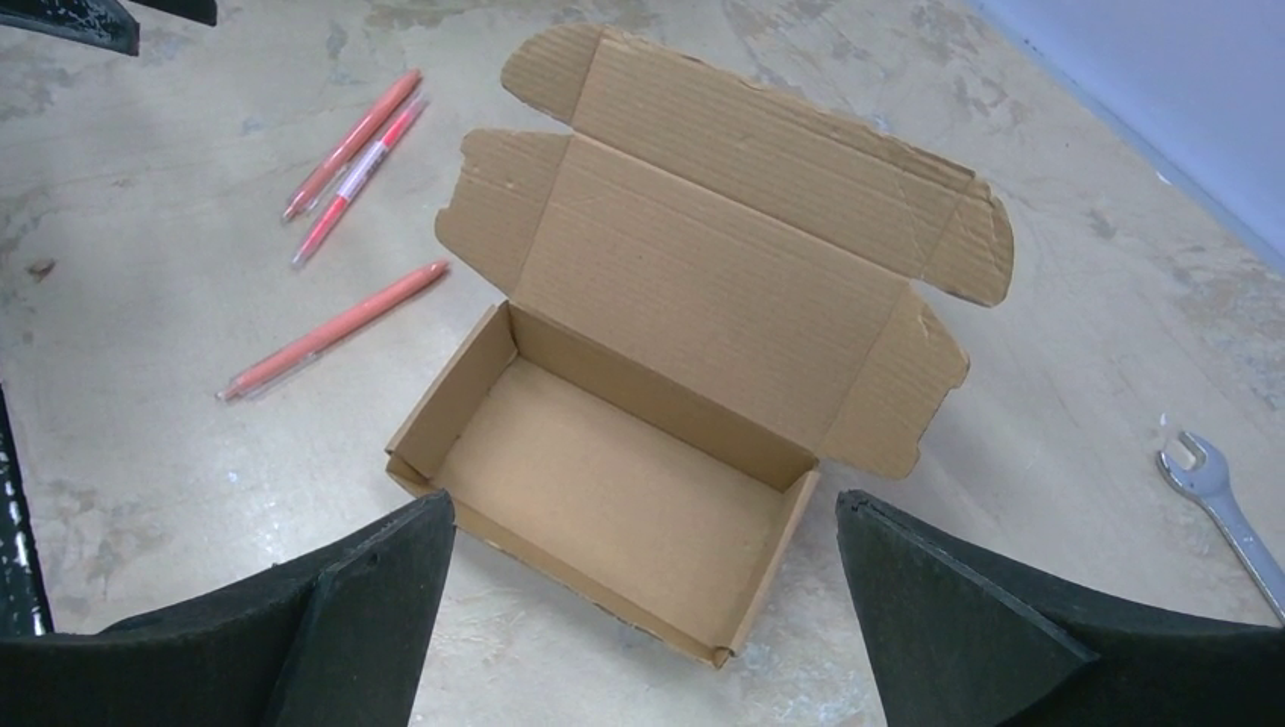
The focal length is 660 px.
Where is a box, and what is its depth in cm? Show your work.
Location: (702, 235)
Edges: (438, 217), (915, 455)
Apparent span = √((915 − 438)² + (455 − 217)²) = 533 px
Physical span ≈ 24.5 cm
Distance from the camera = focal length × physical span ÷ apparent span = 660 × 24.5 ÷ 533 = 30.3 cm
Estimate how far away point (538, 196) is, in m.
0.323
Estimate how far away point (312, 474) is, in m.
0.352
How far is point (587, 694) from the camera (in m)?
0.309
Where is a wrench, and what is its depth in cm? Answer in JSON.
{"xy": [1202, 483], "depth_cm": 35.0}
